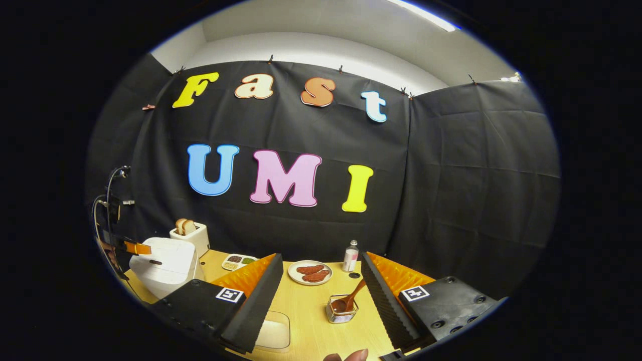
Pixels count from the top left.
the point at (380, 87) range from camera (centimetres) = 99
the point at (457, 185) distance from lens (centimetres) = 67
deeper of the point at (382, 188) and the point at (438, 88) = point at (438, 88)
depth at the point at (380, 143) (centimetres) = 97
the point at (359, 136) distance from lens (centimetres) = 93
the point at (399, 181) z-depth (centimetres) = 102
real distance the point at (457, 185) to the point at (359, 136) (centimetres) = 69
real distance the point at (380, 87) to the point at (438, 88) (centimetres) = 97
